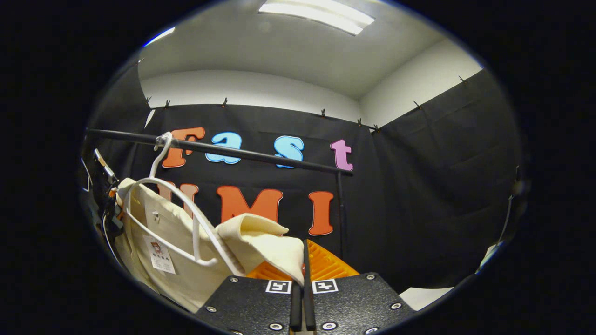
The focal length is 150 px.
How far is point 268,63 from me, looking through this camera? about 184 cm
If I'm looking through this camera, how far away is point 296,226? about 80 cm
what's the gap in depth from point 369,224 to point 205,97 about 53 cm
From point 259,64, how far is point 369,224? about 289 cm
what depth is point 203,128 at about 84 cm
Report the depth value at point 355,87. about 229 cm
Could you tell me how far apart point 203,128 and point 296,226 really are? about 95 cm
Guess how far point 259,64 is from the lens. about 182 cm
